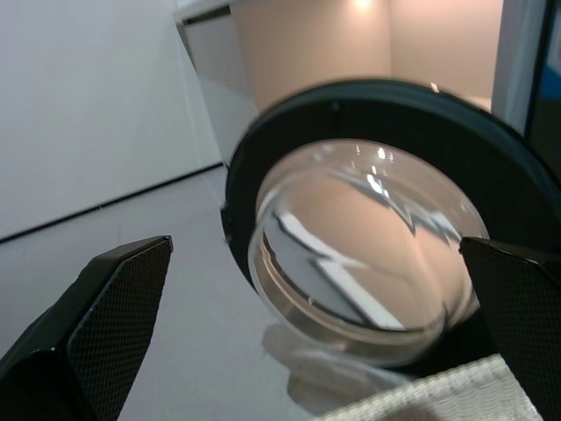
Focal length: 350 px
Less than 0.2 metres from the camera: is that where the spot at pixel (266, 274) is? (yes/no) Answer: no
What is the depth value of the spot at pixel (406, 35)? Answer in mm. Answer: The spot at pixel (406, 35) sits about 1048 millimetres away.
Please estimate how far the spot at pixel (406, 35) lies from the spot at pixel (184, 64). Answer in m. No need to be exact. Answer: My estimate is 1.00 metres.
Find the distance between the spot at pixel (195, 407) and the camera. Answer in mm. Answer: 708 millimetres or so.
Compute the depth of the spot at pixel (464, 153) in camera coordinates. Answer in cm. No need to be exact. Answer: The spot at pixel (464, 153) sits about 30 centimetres away.
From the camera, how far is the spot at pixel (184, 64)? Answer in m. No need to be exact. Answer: It's roughly 1.59 metres from the lens.
